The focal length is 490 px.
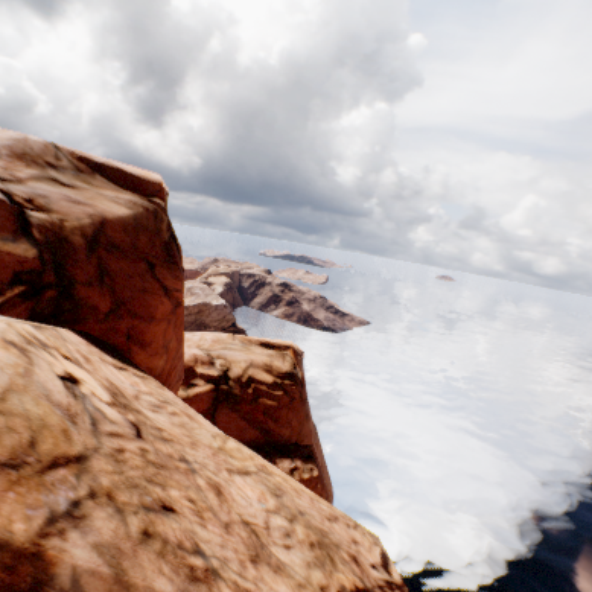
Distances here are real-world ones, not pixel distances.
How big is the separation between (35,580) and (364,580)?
6039 mm

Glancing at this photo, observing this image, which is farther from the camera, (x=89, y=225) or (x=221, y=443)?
(x=89, y=225)

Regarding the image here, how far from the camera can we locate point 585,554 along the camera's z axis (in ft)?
161

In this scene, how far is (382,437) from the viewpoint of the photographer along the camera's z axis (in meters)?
67.9

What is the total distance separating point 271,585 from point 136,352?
6.42m

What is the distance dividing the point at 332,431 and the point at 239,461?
2410 inches

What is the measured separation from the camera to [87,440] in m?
5.00

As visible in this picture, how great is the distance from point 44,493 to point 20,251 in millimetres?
5601

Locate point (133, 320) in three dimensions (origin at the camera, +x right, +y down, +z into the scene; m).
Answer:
(-3.52, 0.56, 10.19)

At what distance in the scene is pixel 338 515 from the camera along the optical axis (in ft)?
31.4

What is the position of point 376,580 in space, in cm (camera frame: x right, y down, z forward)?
(136, 487, 798)

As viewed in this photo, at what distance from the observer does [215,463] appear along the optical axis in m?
7.23

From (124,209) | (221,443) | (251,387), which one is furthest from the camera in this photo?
(251,387)

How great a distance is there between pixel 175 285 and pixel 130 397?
4.95 m

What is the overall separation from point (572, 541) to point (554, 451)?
26.0 metres

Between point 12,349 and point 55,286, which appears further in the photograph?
point 55,286

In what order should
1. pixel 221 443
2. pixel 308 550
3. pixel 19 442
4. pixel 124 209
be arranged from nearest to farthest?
pixel 19 442 < pixel 308 550 < pixel 221 443 < pixel 124 209

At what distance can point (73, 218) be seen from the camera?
990 cm

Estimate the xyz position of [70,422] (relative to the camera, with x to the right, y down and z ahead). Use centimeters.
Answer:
(-248, 139, 503)

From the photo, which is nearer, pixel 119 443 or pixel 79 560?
pixel 79 560

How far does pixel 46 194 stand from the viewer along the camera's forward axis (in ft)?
32.8

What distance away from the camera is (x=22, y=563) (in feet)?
9.94

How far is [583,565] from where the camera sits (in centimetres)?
4717
